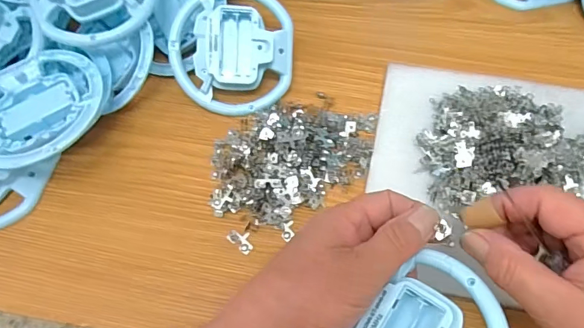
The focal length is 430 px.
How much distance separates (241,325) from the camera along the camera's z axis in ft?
0.707

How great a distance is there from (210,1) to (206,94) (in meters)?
0.075

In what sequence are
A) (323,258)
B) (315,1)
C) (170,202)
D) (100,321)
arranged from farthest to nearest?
(315,1) → (170,202) → (100,321) → (323,258)

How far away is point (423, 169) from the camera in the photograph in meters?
0.324

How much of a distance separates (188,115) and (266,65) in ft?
0.265

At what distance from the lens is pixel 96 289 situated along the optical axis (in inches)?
12.30

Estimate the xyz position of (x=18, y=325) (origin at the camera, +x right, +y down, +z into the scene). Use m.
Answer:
(-0.691, 0.411, 1.096)

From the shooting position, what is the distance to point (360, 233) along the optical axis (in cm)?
24.6

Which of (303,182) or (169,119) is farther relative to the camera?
(169,119)

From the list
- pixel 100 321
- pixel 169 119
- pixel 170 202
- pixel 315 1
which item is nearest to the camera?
pixel 100 321

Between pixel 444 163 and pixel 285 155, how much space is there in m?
0.121

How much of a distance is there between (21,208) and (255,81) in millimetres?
210

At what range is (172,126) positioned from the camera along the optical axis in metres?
0.368

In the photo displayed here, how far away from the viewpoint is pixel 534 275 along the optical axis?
0.203 metres

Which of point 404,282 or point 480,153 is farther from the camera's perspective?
point 480,153

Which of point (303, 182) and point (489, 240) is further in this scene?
point (303, 182)

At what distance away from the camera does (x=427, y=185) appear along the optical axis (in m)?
0.318

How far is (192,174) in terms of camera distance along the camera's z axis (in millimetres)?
349

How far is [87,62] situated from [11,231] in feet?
0.472

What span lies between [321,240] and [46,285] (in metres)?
0.224

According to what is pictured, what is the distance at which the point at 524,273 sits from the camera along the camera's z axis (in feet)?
0.675

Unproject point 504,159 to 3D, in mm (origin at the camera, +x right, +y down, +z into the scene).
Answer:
(153, -3, 300)

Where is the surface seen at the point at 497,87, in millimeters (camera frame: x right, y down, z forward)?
(168, -62, 346)
